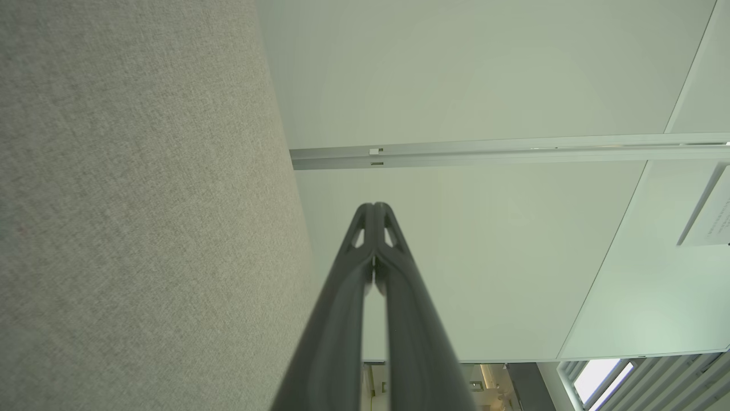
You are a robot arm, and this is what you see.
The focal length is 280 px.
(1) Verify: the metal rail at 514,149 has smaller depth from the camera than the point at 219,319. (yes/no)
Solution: no
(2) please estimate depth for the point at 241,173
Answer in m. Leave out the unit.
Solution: 0.267
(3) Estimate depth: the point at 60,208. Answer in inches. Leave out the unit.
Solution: 4.7
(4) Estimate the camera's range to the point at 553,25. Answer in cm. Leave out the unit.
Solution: 55.7
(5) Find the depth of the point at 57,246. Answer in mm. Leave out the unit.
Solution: 118
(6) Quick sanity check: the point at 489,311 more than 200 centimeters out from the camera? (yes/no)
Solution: no
